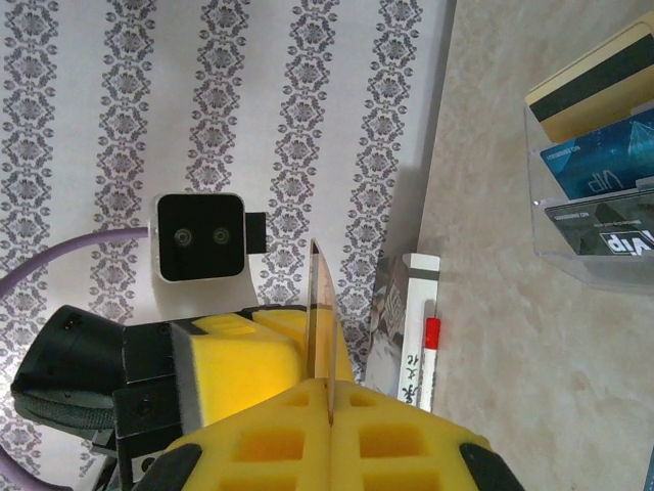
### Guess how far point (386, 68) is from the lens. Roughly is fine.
64 cm.

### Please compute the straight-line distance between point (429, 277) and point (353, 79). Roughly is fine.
34 cm.

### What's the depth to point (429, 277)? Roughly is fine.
52 cm.

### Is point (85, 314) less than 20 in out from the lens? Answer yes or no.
Yes.

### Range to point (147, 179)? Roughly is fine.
62 cm.

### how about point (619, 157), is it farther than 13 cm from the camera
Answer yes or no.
Yes.

